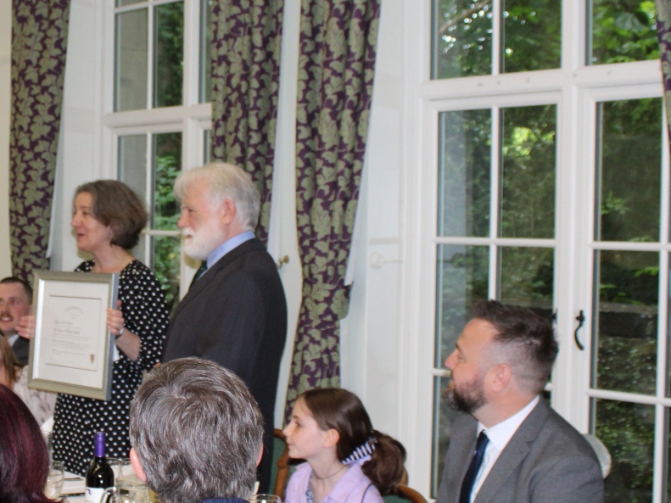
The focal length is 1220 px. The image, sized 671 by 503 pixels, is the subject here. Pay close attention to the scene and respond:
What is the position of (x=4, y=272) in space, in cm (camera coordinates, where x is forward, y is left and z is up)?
(843, 233, -15)

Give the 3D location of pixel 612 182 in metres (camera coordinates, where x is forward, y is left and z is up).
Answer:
(5.20, -1.14, 0.28)

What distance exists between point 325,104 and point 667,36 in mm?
1749

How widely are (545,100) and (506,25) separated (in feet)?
1.36

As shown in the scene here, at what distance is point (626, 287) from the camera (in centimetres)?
513

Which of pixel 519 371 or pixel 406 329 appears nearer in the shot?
pixel 519 371

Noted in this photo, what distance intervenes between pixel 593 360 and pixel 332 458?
1.78m

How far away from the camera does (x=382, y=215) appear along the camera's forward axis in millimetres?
5956

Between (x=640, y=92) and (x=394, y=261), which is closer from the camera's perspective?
(x=640, y=92)

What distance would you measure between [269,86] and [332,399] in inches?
109

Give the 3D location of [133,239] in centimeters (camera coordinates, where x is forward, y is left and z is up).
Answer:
(486, 81, 5)

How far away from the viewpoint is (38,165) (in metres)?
7.94

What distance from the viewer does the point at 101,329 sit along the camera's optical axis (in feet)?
15.3

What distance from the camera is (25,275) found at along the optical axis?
7985 mm

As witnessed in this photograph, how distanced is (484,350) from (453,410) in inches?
97.8

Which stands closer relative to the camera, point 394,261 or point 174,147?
point 394,261

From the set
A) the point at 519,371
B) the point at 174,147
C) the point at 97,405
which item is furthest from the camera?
the point at 174,147

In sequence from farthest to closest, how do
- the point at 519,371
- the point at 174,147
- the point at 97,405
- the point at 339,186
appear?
1. the point at 174,147
2. the point at 339,186
3. the point at 97,405
4. the point at 519,371

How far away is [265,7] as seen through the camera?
6221mm

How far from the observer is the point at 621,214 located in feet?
16.9

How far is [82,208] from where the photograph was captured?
4.78 m

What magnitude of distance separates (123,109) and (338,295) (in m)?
2.88

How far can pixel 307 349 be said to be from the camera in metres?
5.87
